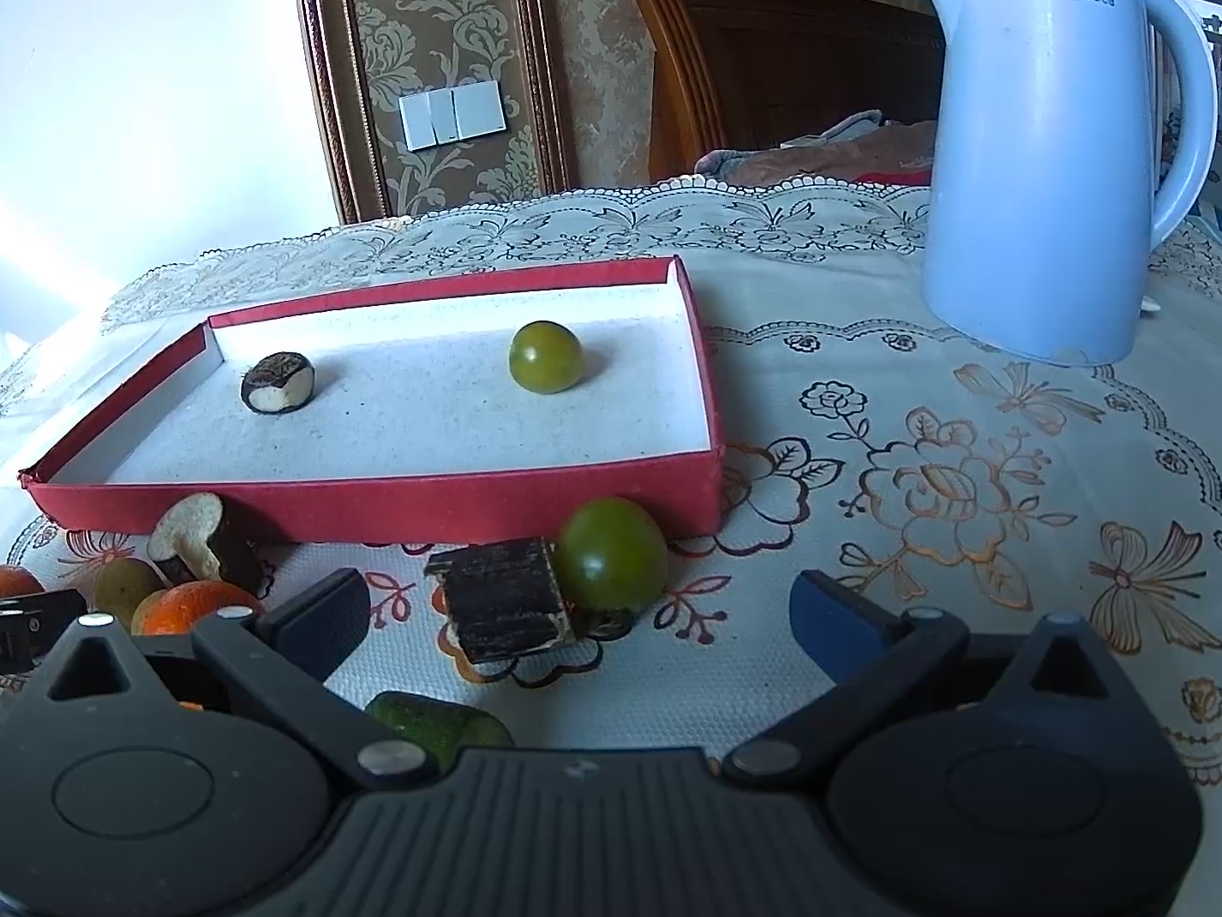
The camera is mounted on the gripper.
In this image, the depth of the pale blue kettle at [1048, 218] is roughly 247 millimetres.
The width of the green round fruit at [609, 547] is 31 millimetres.
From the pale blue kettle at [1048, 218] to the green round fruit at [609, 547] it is 278 millimetres.
